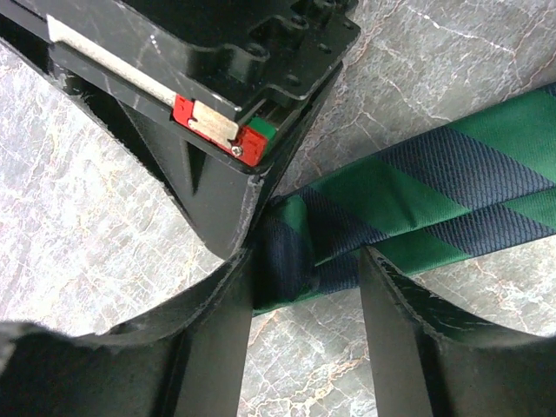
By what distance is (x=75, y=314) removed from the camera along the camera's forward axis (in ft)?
0.753

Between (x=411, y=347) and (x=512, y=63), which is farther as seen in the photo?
(x=512, y=63)

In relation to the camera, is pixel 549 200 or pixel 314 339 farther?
pixel 314 339

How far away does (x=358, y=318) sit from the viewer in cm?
15.4

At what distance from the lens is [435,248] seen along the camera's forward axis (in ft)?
0.433

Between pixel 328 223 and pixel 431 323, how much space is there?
7.2cm

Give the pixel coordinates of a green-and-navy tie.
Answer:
(477, 166)

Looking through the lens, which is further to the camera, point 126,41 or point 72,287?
point 72,287

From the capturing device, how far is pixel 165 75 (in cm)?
6.8

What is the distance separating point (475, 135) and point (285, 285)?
8.5cm

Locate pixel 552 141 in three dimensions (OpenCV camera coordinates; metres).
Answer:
(0.087, -0.021, 0.110)

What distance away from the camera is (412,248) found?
0.135m

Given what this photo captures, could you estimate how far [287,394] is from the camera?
0.171m

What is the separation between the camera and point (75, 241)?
0.225 meters

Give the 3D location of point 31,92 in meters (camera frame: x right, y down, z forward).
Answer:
(-0.144, -0.068, 0.234)

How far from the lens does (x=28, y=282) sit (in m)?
0.247

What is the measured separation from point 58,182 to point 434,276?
0.211 metres
